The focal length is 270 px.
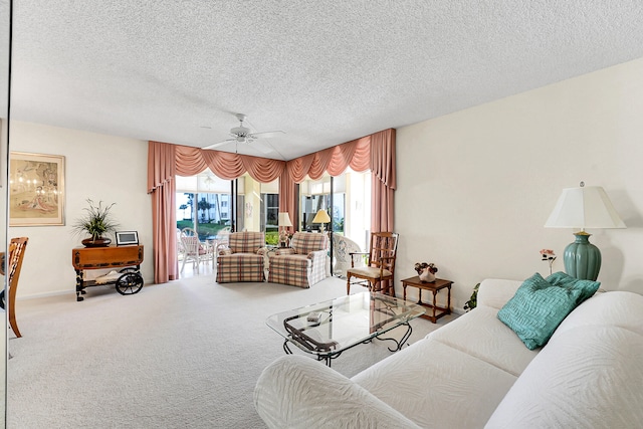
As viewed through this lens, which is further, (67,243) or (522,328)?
(67,243)

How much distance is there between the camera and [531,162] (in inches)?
111

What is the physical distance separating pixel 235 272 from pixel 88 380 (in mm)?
2862

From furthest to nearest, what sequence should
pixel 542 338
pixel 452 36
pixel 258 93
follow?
pixel 258 93 > pixel 452 36 > pixel 542 338

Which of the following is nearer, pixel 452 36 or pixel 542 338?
pixel 542 338

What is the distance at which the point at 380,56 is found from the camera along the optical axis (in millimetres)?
2232

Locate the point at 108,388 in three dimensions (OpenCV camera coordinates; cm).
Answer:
(-154, 125, 197)

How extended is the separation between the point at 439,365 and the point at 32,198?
554 centimetres

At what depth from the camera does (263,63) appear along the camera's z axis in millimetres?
2350

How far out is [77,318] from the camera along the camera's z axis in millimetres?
3225

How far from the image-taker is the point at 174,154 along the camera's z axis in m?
5.00

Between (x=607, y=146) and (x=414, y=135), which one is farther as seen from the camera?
(x=414, y=135)

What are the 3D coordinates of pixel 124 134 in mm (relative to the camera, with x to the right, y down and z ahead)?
(-3187, -1297, 4402)

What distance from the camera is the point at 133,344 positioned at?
103 inches

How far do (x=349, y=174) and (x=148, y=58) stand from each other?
3.92 metres

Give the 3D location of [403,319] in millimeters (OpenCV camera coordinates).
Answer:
(693, 892, 2307)

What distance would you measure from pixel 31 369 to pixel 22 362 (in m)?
0.21

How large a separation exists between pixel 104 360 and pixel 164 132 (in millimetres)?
3256

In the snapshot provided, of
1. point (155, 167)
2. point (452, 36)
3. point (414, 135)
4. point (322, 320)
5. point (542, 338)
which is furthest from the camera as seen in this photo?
point (155, 167)

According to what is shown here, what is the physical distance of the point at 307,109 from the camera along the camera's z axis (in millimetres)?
3373

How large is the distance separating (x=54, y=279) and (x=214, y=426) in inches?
168

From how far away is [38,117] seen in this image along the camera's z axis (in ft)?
11.9

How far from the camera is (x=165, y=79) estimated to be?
8.58 feet
